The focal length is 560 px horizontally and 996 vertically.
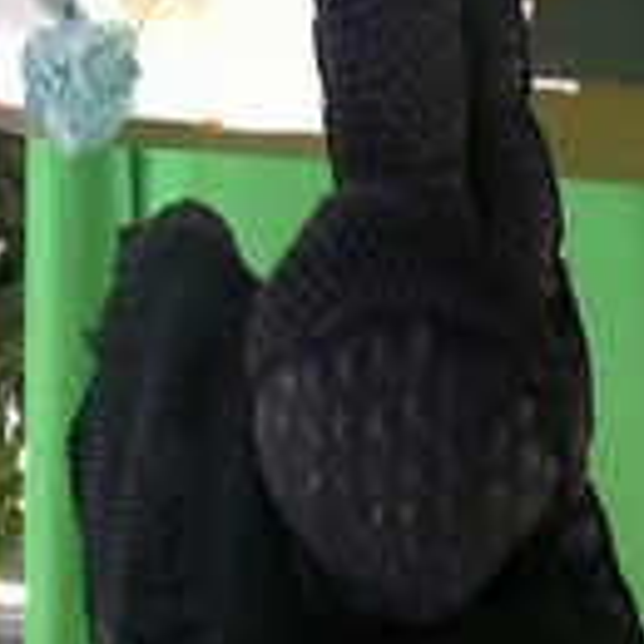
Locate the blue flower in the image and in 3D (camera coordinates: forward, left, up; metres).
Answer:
(81, 76), at (0.233, 0.095, 0.055)

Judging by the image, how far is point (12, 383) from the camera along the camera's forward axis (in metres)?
2.755

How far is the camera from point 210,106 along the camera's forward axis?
13.23 inches

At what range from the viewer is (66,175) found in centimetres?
132.9

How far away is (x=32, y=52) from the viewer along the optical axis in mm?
232

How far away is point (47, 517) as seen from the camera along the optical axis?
1284 mm
